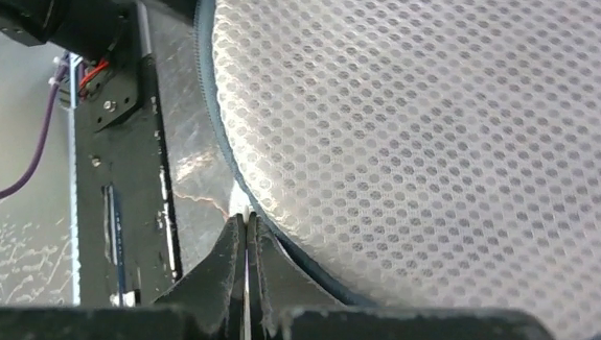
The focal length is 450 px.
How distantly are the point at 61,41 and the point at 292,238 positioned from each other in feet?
1.212

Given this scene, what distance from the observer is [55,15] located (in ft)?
1.188

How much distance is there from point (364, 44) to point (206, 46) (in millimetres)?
47

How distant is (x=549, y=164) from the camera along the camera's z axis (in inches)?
5.14

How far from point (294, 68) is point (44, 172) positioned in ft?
1.393

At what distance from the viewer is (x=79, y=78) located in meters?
0.465

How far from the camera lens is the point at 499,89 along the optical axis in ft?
0.450

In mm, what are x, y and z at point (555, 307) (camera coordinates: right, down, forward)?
(64, 35, 120)

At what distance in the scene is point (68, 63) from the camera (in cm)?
48.5

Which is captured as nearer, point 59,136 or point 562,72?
point 562,72

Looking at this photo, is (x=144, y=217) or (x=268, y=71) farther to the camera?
(x=144, y=217)

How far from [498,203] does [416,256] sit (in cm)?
2.7

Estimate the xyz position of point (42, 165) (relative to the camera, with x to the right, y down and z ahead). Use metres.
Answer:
(-0.280, -0.005, 0.461)

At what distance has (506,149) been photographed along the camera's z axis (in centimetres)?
13.1

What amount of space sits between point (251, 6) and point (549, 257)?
0.107 m

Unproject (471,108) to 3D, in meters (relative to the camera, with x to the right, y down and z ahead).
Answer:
(0.048, -0.017, 0.135)

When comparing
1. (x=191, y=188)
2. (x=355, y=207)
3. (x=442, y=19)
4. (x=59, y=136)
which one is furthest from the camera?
(x=59, y=136)

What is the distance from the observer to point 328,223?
12.1 cm

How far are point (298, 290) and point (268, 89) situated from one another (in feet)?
0.207

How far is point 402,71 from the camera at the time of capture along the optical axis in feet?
0.448

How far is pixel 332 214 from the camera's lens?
122mm

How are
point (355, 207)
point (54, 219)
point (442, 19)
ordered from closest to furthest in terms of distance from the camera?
point (355, 207)
point (442, 19)
point (54, 219)

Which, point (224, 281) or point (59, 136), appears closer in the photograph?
point (224, 281)
